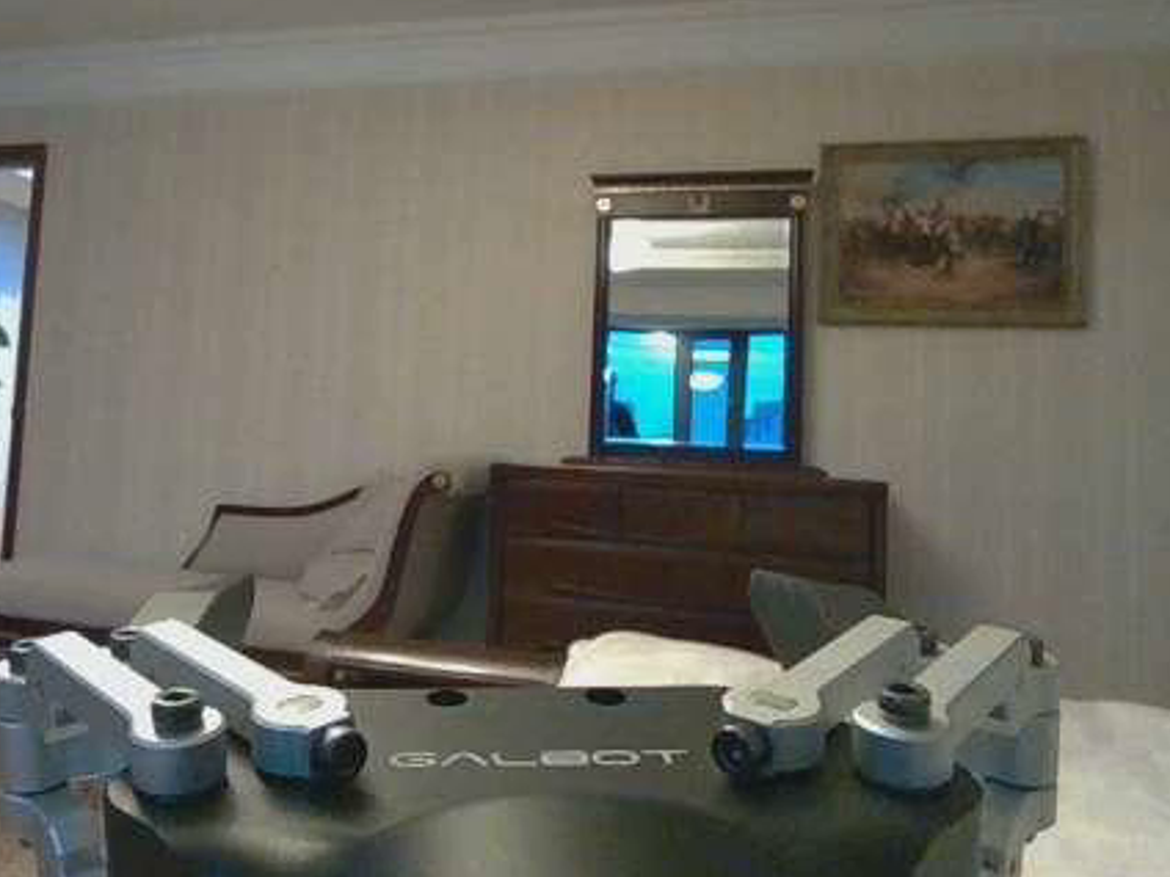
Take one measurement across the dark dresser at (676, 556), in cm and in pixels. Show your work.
Actual size ≈ 111.2 cm
Edge pixels: (491, 554), (883, 559)
Size in pixels = √((883 − 491)² + (559 − 554)²) = 392 px
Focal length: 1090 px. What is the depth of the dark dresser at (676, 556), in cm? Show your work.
Depth = focal length × actual size ÷ size in pixels = 1090 × 111.2 ÷ 392 = 309.2 cm
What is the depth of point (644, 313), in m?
3.68
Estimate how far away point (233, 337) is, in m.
4.14
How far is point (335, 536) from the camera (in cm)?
370.1
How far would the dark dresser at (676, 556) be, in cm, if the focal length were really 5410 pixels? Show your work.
Depth = focal length × actual size ÷ size in pixels = 5410 × 111.2 ÷ 392 = 1534.7 cm
